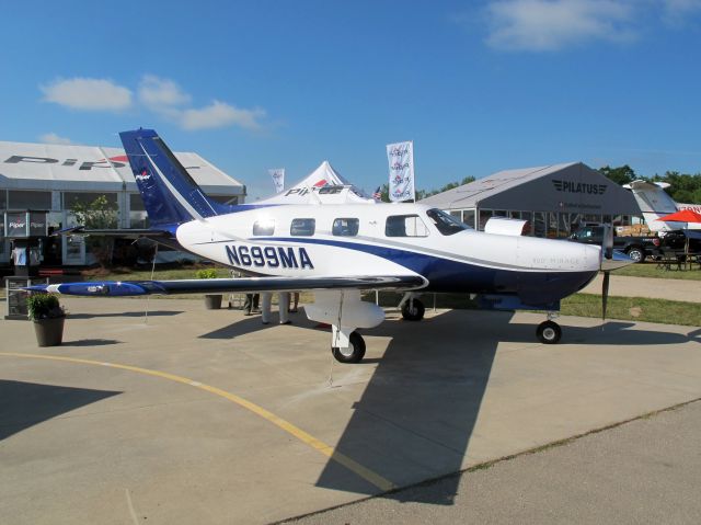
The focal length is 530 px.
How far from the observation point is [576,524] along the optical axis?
3.62 metres

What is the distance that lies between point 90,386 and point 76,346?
304 centimetres

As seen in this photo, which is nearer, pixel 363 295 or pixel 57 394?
pixel 57 394

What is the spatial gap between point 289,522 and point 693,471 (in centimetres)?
338

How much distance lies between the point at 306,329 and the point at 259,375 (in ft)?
12.7

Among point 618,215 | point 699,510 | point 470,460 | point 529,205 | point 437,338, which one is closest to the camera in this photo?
point 699,510

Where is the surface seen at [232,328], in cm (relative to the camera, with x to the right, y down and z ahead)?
(-258, 144, 1166)

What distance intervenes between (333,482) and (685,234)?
98.7ft

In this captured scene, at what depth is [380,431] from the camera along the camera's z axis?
5.39 m

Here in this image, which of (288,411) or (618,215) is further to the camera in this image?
(618,215)

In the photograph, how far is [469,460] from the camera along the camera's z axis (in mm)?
4652

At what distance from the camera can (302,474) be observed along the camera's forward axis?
4.39m

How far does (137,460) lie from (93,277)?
66.7 ft

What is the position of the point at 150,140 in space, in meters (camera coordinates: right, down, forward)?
(-4.78, -2.91, 12.71)

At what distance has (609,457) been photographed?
15.5 feet

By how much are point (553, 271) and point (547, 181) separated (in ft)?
97.6

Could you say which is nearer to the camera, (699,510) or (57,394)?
(699,510)

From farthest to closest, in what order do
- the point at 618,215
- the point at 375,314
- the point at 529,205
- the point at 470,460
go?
the point at 618,215 > the point at 529,205 > the point at 375,314 > the point at 470,460

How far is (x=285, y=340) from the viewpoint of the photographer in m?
10.2

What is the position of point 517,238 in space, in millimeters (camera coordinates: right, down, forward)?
(2905, -419, 9250)

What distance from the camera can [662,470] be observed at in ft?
14.6

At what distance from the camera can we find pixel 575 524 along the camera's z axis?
3.62 m

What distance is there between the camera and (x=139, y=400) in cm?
641
